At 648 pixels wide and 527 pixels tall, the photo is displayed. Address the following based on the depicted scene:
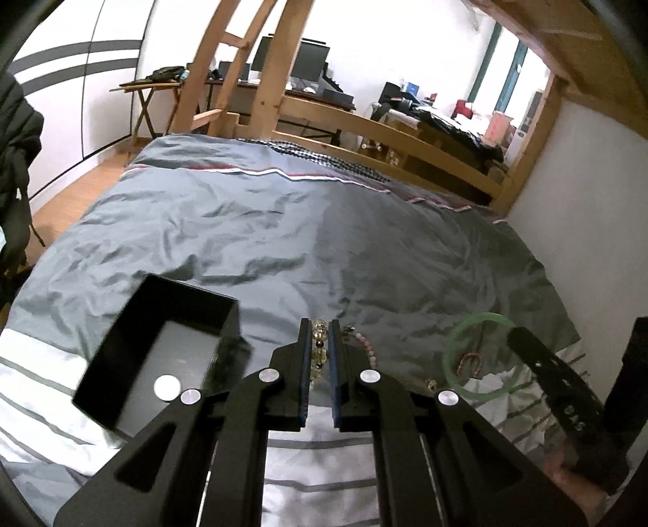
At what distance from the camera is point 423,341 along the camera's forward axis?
14.10 inches

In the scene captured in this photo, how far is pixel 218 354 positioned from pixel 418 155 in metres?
0.936

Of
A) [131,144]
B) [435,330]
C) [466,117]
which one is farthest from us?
[131,144]

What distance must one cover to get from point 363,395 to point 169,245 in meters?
0.352

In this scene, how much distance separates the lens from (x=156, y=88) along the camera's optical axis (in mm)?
1084

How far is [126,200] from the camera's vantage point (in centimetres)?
35.5

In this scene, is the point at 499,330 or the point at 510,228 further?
the point at 510,228

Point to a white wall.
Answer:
[587, 182]

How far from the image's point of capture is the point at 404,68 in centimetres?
138.9

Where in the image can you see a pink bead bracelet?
(365,344)

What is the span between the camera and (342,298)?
361mm

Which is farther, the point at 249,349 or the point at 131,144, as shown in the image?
the point at 131,144

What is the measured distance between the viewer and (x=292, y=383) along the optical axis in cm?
7.7

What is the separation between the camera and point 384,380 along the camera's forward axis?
7.3cm

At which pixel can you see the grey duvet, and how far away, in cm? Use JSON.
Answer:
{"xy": [325, 244], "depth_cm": 41.7}

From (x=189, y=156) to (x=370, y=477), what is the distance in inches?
27.19

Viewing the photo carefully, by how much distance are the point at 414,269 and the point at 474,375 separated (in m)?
0.233

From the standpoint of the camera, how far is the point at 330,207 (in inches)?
20.33

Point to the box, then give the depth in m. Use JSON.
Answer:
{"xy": [163, 357], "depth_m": 0.230}

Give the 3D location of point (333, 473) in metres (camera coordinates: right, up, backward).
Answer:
(0.012, -0.204, -0.190)

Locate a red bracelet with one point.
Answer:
(470, 363)

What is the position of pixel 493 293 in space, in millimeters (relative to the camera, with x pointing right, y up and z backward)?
(400, -54, -482)

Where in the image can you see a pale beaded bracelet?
[318, 348]
